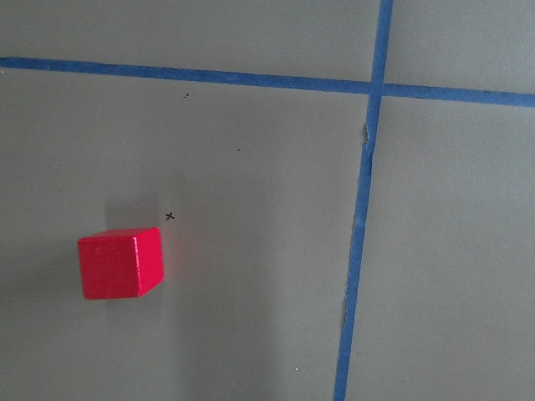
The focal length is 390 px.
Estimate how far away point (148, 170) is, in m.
0.343
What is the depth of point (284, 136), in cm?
33.0
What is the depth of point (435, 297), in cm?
32.9
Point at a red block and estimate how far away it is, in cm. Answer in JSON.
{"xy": [121, 261], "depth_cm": 29.7}
